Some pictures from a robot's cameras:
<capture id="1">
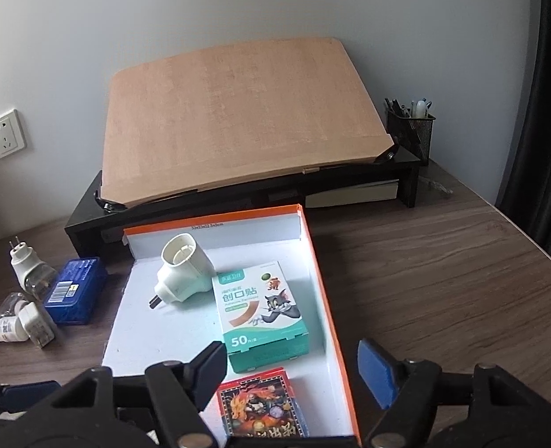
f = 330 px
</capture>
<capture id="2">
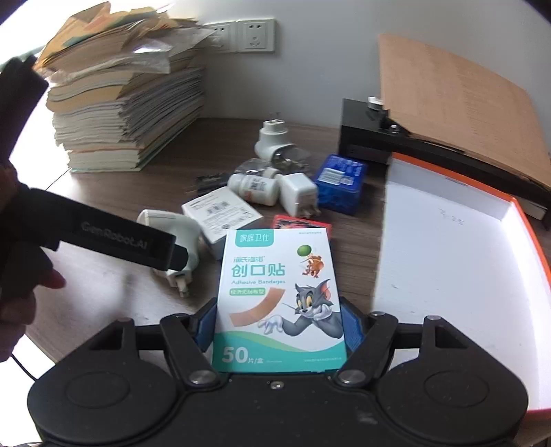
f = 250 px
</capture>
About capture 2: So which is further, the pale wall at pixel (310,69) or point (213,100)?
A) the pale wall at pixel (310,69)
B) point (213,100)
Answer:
B
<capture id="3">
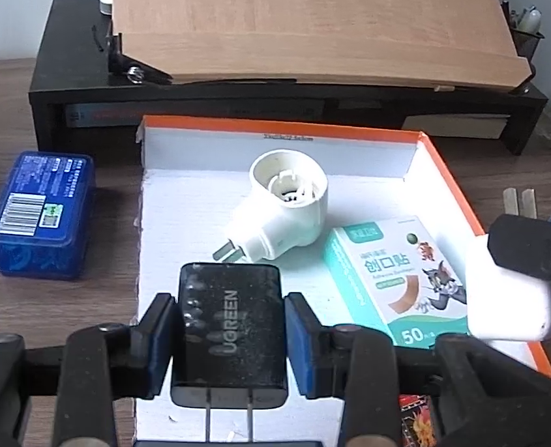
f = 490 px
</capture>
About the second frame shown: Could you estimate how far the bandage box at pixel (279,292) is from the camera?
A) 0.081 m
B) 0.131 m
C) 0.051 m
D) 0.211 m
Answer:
B
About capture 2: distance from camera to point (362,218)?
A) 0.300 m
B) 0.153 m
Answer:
A
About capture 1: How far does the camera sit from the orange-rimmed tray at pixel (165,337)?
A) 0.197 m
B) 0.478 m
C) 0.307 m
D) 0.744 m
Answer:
C
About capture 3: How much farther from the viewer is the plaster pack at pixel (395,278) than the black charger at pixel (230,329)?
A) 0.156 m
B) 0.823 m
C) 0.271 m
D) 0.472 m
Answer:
A
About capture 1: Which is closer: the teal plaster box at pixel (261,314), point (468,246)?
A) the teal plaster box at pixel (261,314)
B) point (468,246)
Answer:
A
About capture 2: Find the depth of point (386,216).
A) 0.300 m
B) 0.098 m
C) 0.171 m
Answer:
A
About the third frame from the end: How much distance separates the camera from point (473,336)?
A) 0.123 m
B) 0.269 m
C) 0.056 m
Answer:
B
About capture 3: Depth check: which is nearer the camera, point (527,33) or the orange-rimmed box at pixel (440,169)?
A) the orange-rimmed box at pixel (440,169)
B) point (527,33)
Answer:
A
